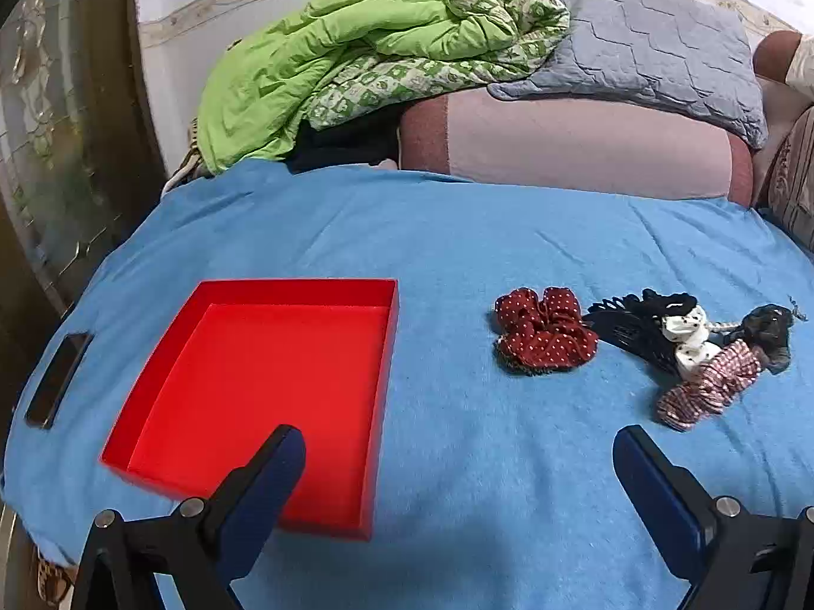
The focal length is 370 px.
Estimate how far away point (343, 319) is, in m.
0.35
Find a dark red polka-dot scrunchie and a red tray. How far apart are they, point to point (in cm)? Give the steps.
Dark red polka-dot scrunchie: at (547, 336), depth ≈ 29.5 cm
Red tray: at (253, 355), depth ≈ 30.6 cm
Gap across the image ≈ 26.8 cm
Depth gap = 30.6 - 29.5 = 1.1 cm
Total distance = sqrt(gap across the image^2 + depth gap^2) = sqrt(26.8^2 + 1.1^2) = 26.8 cm
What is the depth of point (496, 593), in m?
0.18
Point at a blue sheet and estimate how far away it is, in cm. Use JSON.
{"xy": [510, 569], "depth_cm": 18.8}
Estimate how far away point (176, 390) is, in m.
0.26
